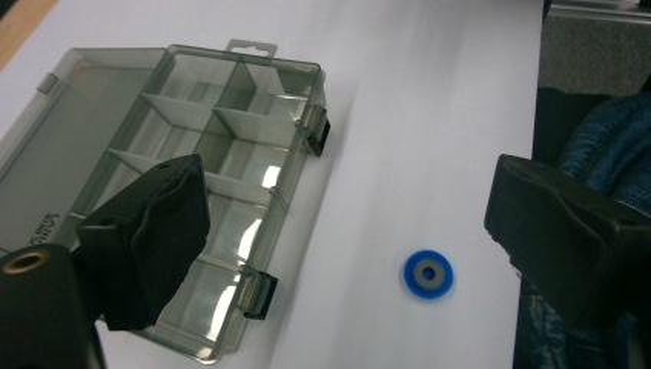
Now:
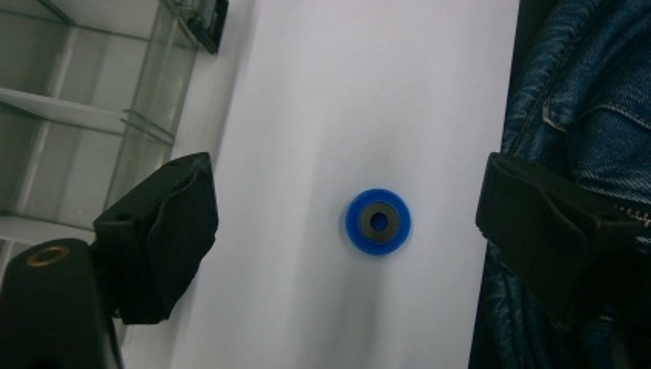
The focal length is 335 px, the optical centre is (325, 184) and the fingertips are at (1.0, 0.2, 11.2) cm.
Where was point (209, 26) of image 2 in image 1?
[319, 140]
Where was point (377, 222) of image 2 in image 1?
[427, 274]
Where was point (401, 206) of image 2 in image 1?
[446, 263]
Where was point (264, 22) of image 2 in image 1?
[352, 137]
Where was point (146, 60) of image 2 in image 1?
[286, 161]
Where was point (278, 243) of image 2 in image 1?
[352, 286]
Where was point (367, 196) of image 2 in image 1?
[420, 254]
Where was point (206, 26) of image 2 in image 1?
[318, 140]
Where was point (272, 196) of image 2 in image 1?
[349, 252]
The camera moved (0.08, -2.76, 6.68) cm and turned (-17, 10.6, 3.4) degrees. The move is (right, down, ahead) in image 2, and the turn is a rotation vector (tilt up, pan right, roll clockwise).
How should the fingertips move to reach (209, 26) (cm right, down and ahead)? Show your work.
Same point in image 1: (319, 140)
Lens distortion: small
Corrected for the turn = (319, 140) rotated by (17, -10.6, -3.4) degrees = (246, 31)
Parallax in x = 246 - 209 = 37 px
Pixels from centre = 246 - 325 = -79 px
Depth = (focal length * move right - pixels from centre * move ahead) / parallax = (335 * 0.08 - (-79) * 6.68) / 37 = (26.8 - (-527.72)) / 37 = 554.52 / 37 = 15.0 cm
Right of the camera = (x - centre x) * depth / focal length = (209 - 325) * 15.0 / 335 = -5.2 cm
Down from the camera = (y - centre y) * depth / focal length = (26 - 184) * 15.0 / 335 = -7.1 cm
From the fingertips = (right, down, depth) - fingertips = (-5.2, -7.1, 15.0) - (1.0, 0.2, 11.2) = (-6.2, -7.3, 3.8) cm
Between the fingers? no
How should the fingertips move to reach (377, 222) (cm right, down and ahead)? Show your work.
Same point in image 1: (427, 274)
Lens distortion: small
Corrected for the turn = (427, 274) rotated by (17, -10.6, -3.4) degrees = (362, 167)
Parallax in y = 167 - 222 = -55 px
Pixels from centre = 167 - 184 = -17 px
Depth = (focal length * move down - pixels from centre * move ahead) / parallax = (335 * (-2.76) - (-17) * 6.68) / (-55) = (-924.6 - (-113.56)) / (-55) = -811.04 / (-55) = 14.7 cm
Right of the camera = (x - centre x) * depth / focal length = (377 - 325) * 14.7 / 335 = 2.3 cm
Down from the camera = (y - centre y) * depth / focal length = (222 - 184) * 14.7 / 335 = 1.7 cm
From the fingertips = (right, down, depth) - fingertips = (2.3, 1.7, 14.7) - (1.0, 0.2, 11.2) = (1.3, 1.5, 3.5) cm
Between the fingers? no
